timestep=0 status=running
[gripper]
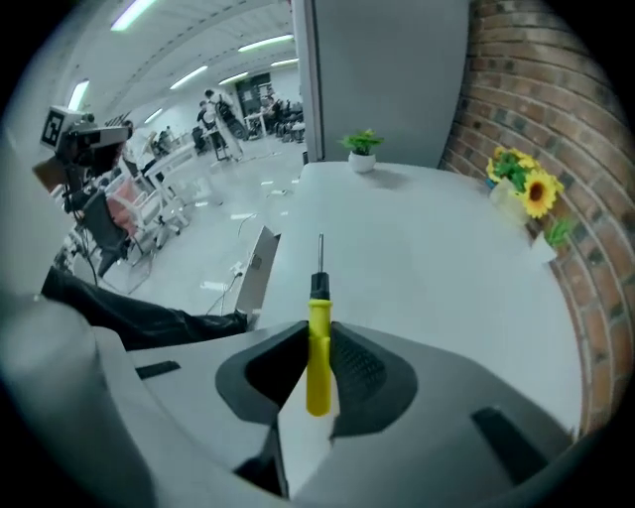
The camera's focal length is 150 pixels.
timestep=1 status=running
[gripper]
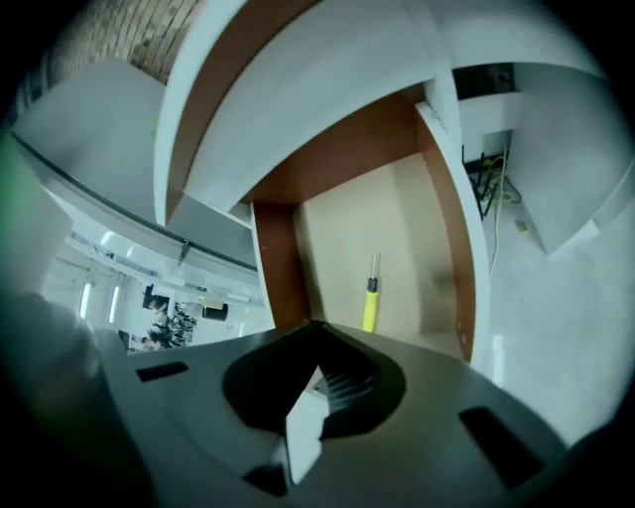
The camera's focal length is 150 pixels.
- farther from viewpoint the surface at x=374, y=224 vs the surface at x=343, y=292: The surface at x=343, y=292.
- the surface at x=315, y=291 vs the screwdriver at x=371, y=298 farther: The surface at x=315, y=291.
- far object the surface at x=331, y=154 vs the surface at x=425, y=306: The surface at x=425, y=306.
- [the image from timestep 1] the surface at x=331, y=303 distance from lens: 11.2 in.
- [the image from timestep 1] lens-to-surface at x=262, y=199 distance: 9.9 in.
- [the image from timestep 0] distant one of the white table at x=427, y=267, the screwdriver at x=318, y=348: The white table.
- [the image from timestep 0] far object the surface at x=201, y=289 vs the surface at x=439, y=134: The surface at x=201, y=289.
